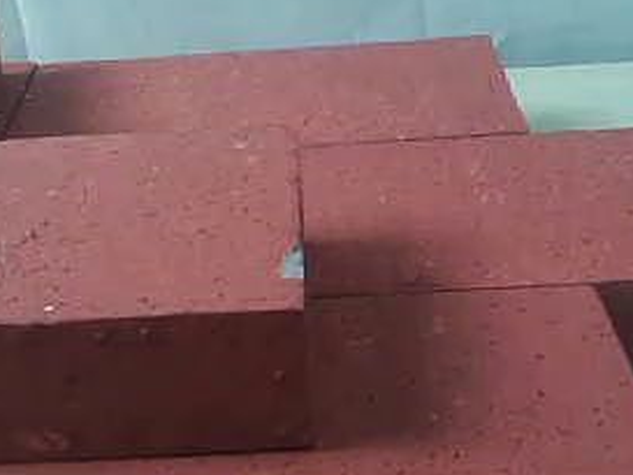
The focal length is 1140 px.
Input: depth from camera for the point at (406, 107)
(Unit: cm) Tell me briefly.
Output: Somewhere near 53.1 centimetres.
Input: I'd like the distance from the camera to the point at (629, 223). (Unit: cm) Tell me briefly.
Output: 43.3 centimetres, roughly.
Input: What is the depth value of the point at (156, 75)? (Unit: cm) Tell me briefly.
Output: Somewhere near 58.0 centimetres.
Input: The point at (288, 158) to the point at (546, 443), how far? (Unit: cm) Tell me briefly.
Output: Close to 12.5 centimetres.
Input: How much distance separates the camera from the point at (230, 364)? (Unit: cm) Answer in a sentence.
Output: That's 31.6 centimetres.
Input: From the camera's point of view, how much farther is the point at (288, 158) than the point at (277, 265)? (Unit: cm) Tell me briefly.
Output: Just about 5.8 centimetres.
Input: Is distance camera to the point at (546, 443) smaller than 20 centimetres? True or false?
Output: False.
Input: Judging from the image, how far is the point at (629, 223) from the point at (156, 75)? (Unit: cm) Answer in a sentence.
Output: That's roughly 25.8 centimetres.
